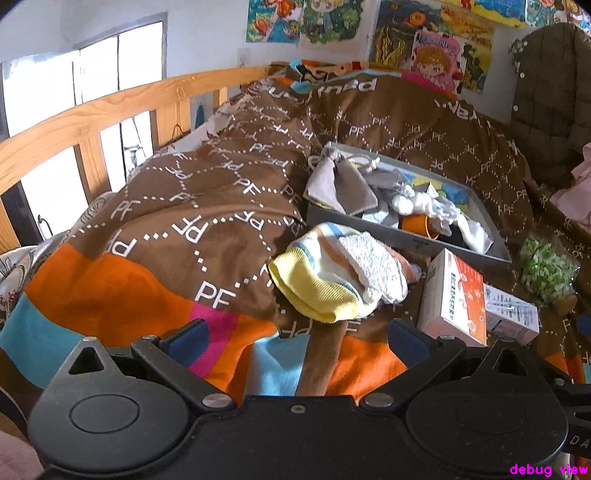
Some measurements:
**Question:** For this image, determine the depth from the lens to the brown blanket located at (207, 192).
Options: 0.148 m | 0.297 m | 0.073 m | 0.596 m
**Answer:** 0.297 m

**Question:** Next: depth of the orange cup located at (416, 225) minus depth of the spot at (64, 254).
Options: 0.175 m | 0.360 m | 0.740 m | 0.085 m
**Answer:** 0.175 m

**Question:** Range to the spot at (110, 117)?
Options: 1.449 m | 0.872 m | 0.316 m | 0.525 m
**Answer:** 0.316 m

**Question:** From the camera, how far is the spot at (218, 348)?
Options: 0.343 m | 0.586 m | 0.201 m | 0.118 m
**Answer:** 0.201 m

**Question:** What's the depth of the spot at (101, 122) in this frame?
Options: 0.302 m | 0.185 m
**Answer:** 0.302 m

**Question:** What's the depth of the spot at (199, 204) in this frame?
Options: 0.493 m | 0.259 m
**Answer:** 0.259 m

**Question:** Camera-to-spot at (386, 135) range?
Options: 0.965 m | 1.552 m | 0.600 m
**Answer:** 0.600 m

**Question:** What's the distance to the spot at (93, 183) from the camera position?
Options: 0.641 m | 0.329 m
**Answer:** 0.329 m

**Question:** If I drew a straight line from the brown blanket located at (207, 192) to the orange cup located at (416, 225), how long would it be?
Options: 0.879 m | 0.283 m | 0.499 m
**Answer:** 0.283 m

